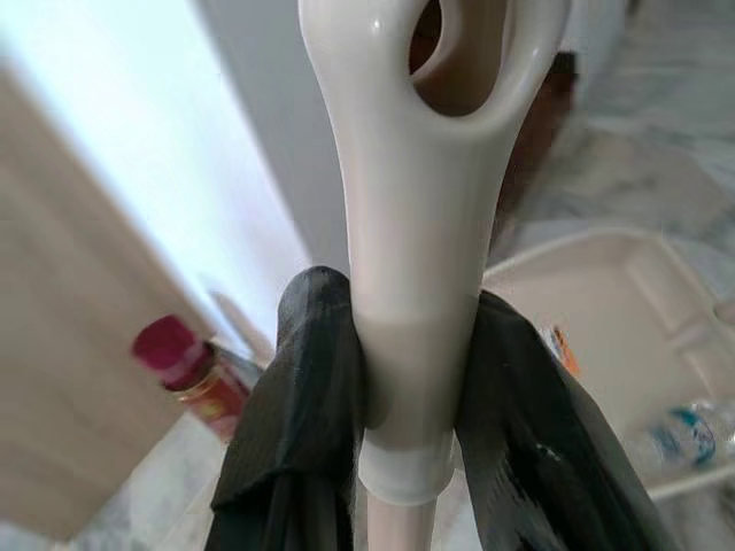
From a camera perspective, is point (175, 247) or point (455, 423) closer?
point (455, 423)

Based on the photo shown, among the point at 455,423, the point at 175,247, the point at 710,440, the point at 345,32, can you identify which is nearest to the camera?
the point at 345,32

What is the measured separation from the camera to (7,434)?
31.44 inches

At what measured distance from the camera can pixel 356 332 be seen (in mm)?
75

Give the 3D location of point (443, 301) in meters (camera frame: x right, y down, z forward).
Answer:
(0.011, 0.004, 0.071)

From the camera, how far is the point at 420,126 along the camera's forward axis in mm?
58

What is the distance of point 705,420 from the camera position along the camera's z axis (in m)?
0.442

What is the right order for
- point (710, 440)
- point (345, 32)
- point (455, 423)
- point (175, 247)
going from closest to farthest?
point (345, 32), point (455, 423), point (710, 440), point (175, 247)

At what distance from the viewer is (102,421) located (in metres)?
0.913

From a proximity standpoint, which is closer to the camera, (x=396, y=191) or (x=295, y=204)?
(x=396, y=191)

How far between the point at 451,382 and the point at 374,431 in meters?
0.018

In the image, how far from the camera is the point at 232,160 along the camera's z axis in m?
0.426

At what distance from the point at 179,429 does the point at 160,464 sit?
80 millimetres

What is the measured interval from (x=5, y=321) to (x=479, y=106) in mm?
959

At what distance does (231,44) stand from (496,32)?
0.373 m

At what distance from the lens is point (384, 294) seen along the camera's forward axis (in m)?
0.071

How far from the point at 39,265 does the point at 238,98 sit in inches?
24.63

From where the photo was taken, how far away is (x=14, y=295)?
784 millimetres

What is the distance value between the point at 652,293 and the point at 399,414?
53.8 centimetres

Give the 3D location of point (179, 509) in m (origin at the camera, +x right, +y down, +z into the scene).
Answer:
(-0.377, 0.463, 0.907)

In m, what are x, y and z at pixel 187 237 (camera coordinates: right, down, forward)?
(-0.287, -0.056, 0.725)

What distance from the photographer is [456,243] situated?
0.067 meters
